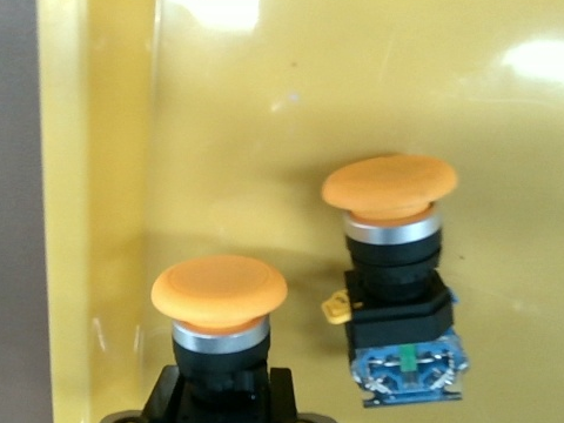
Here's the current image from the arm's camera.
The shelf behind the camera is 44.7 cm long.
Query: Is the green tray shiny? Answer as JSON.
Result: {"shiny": true, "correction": "The tray is yellow, not green"}
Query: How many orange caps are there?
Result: Two orange caps
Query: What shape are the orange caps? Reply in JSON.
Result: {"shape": "rounded mushroom"}
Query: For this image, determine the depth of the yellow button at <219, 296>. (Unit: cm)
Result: 13.8cm
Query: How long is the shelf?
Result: 44.7 cm long
